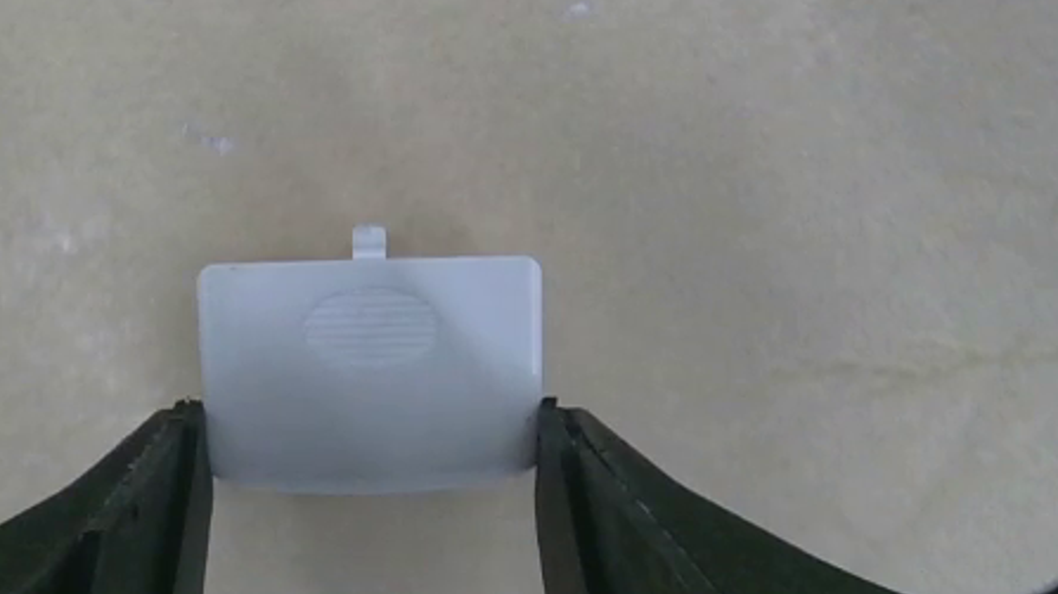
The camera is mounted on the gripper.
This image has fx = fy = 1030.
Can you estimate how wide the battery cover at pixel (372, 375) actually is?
Approximately 4.8 cm.

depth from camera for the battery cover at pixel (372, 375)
Approximately 14.6 cm.

